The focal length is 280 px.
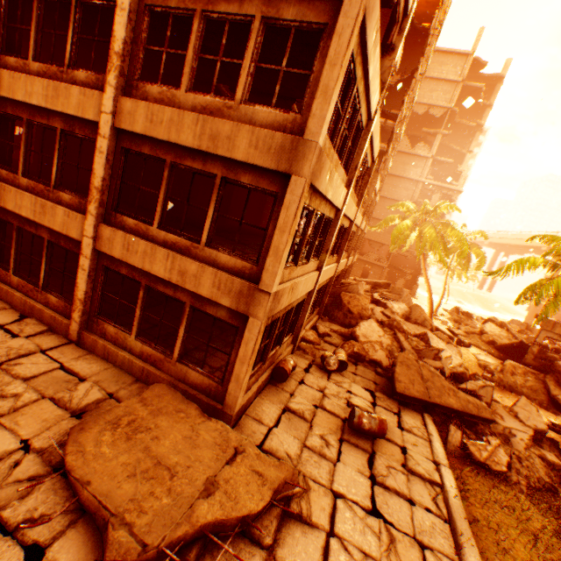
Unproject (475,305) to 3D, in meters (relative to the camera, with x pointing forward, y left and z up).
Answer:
(72.19, -50.19, -6.43)

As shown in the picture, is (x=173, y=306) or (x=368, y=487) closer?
(x=368, y=487)

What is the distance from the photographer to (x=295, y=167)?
5332 mm

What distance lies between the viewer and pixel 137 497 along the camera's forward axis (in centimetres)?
412

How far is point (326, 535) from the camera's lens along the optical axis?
4.97 meters

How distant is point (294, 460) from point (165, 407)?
307 cm

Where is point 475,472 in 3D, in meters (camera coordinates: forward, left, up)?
(7.64, -5.32, -5.24)

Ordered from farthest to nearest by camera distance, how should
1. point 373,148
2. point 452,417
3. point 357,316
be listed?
point 357,316 > point 373,148 > point 452,417

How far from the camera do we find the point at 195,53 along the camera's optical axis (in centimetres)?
593

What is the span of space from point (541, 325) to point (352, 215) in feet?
46.8

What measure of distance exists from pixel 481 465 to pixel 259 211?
18.6 meters

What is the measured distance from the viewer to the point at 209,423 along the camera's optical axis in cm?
592

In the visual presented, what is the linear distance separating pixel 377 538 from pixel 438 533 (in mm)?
1489

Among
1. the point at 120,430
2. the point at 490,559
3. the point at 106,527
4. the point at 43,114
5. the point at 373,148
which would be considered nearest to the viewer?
the point at 106,527

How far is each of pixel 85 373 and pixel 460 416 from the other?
12549 mm

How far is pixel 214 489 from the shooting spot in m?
4.59

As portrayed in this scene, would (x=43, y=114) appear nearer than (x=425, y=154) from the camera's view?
Yes

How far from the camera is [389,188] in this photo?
39.7 metres

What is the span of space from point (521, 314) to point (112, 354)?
318ft

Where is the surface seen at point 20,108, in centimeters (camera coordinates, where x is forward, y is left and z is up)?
(777, 720, 477)

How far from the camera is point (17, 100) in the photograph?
760 cm

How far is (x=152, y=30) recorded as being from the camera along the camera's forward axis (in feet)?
27.7

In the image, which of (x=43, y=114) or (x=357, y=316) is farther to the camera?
(x=357, y=316)
